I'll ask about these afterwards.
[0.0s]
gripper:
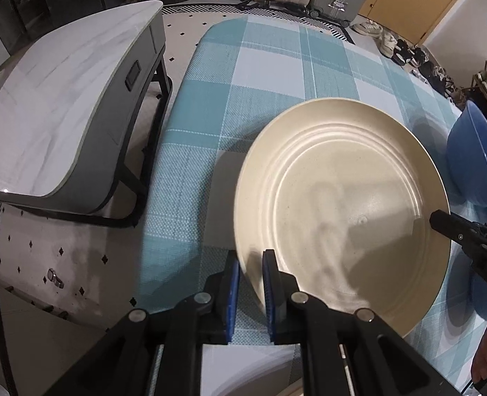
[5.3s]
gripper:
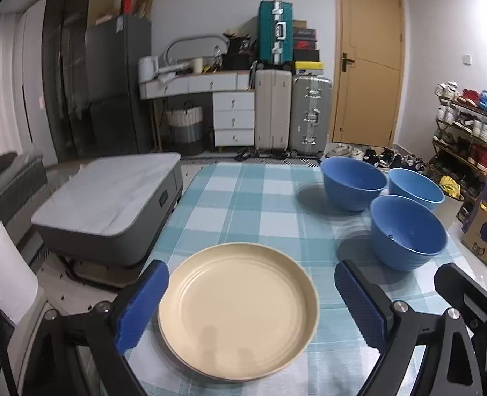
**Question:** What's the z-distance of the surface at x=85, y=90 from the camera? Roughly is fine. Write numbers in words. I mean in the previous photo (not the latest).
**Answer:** eleven inches

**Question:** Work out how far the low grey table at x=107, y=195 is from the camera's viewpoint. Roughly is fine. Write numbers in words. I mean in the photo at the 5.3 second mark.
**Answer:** twenty-seven inches

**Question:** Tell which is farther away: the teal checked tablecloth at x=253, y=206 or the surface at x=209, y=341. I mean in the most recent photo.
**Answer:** the teal checked tablecloth at x=253, y=206

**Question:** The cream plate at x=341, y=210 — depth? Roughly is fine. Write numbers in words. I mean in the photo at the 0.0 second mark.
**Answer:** six inches

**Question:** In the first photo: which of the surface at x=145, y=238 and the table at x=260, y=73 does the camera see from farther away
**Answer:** the table at x=260, y=73

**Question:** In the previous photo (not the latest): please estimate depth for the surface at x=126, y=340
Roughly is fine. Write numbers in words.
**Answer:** two inches

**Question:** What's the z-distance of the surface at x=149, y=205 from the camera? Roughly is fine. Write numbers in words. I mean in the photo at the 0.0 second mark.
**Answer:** six inches

